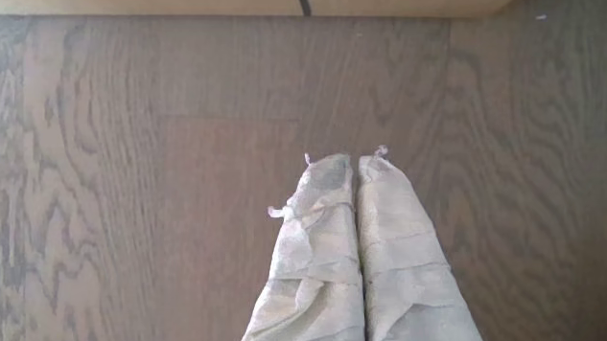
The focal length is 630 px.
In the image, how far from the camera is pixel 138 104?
0.592m

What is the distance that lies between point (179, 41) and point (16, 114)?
174mm

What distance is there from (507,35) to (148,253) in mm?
393

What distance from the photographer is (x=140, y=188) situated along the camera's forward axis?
0.596m

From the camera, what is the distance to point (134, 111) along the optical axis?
59.3 cm

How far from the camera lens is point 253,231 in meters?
0.594

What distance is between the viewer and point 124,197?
1.959ft

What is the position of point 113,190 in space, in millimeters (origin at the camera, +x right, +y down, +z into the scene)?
(-183, 19, 597)

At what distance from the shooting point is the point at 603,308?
58.6cm

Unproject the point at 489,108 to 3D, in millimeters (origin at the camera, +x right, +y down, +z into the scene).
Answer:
(171, -56, 582)

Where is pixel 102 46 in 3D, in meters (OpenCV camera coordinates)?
(-0.190, -0.116, 0.590)

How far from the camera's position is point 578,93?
57.8 cm

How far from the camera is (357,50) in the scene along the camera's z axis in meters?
0.583

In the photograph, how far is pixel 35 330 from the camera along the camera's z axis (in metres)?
0.607

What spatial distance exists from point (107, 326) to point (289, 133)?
261 millimetres

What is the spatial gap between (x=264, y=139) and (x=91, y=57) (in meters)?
0.181

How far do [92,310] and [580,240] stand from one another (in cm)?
47.3

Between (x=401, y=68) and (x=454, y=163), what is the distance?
0.101 metres
